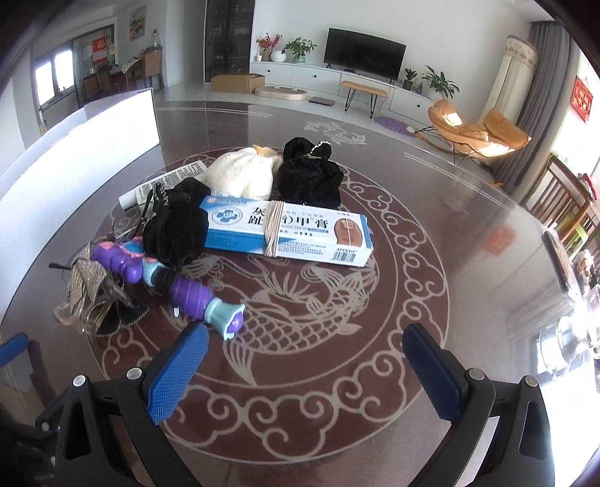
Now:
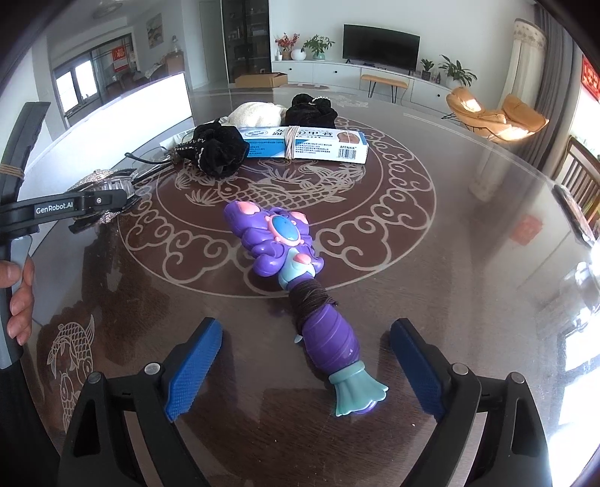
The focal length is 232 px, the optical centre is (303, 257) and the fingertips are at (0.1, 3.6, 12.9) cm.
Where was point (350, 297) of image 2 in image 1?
[368, 450]
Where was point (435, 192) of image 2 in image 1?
[448, 294]
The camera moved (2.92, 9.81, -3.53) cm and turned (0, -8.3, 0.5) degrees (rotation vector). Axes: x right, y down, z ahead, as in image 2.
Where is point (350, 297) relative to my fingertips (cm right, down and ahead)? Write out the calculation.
In image 1: (368, 450)
Lens distortion: too large to triangulate
Depth by eye ≈ 13.2 cm
Right of the camera = (x - centre x) × depth / focal length = (350 - 303) × 13.2 / 232 = 2.7 cm
Down from the camera = (y - centre y) × depth / focal length = (297 - 257) × 13.2 / 232 = 2.3 cm
Offset = (right, down, depth) - fingertips = (2.7, 2.3, 13.2) - (0.1, 3.6, 12.9) = (2.6, -1.3, 0.3) cm
Would closing now pinch that exact spot? maybe
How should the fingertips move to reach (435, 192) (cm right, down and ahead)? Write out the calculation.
In image 1: (448, 294)
Lens distortion: too large to triangulate
Depth by eye ≈ 19.7 cm
Right of the camera ≈ 13.1 cm
Down from the camera ≈ -6.5 cm
Offset = (right, down, depth) - fingertips = (13.1, -6.5, 19.7) - (0.1, 3.6, 12.9) = (13.0, -10.1, 6.8) cm
Would closing now pinch that exact spot? no
